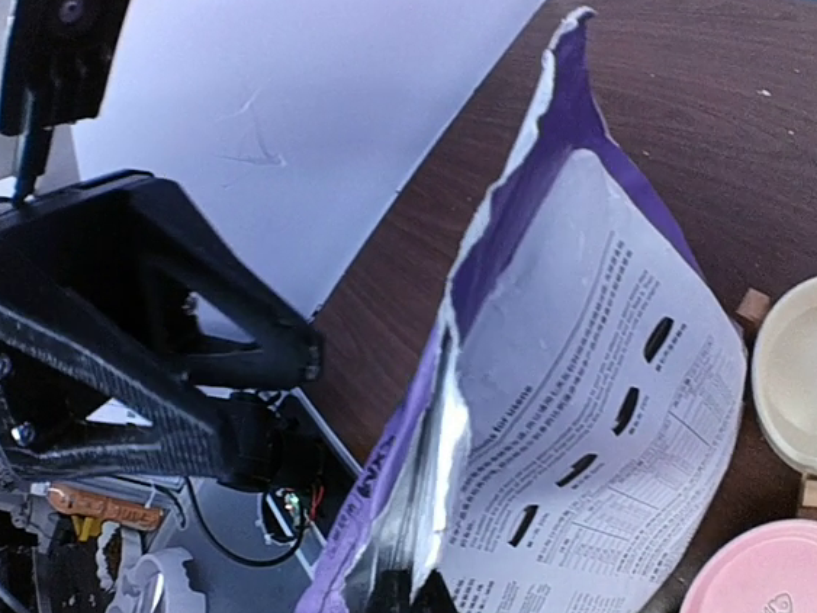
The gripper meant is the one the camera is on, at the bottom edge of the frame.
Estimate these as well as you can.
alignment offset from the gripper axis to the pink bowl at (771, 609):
Right: 22.3 cm, down: 15.4 cm
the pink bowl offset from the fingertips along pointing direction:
5.9 cm
